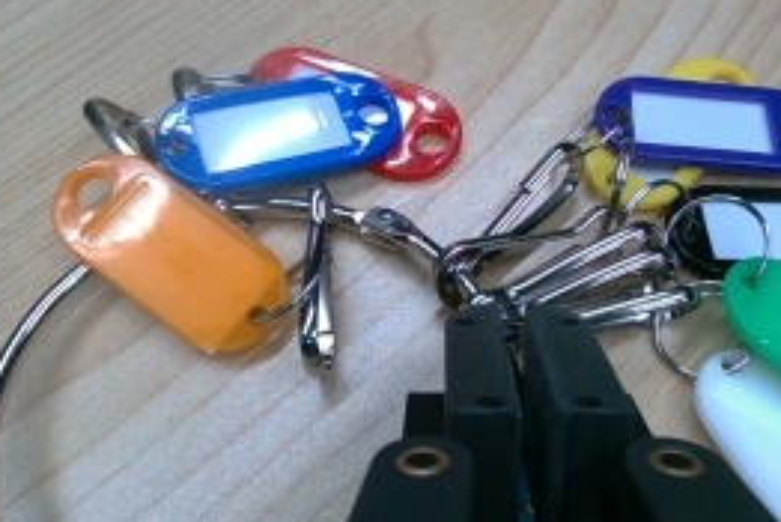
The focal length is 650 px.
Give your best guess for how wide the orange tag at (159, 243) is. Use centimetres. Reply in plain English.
I'd estimate 2.1cm.
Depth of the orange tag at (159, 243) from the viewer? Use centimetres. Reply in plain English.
Looks like 11.5cm.
